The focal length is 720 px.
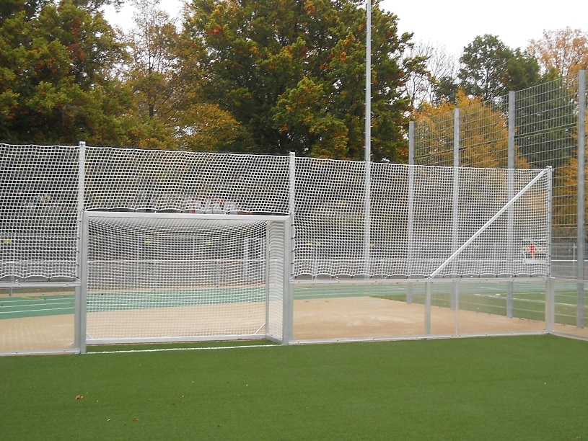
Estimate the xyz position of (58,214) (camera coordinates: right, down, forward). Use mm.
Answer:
(-2994, -78, 9125)

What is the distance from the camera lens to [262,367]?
809 centimetres

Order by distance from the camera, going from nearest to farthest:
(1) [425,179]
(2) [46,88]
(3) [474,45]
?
(1) [425,179] → (2) [46,88] → (3) [474,45]

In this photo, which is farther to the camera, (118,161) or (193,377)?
(118,161)

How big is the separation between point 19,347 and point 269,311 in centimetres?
342

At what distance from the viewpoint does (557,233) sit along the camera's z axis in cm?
1185

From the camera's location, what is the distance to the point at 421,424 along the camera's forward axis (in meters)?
5.69

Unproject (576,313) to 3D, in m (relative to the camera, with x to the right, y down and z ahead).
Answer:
(4.40, 1.44, 11.14)

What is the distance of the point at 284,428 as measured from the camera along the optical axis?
552cm

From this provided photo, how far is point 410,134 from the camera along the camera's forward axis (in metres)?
16.4

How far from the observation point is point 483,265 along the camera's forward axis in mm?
11211

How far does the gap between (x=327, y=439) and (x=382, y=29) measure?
2494cm

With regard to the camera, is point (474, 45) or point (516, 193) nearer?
point (516, 193)

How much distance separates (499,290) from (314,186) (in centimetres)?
404

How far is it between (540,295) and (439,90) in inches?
1200

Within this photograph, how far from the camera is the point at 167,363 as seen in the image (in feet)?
27.2

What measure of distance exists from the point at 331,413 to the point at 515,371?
2.96 m

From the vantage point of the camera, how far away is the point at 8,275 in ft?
29.8

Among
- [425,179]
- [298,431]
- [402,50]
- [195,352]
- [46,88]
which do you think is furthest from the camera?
[402,50]

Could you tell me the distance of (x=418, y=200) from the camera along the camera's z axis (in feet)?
35.7

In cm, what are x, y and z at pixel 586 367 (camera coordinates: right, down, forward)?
(338, 170, 828)

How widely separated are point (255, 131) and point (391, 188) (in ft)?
60.3

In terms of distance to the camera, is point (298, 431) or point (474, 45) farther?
point (474, 45)
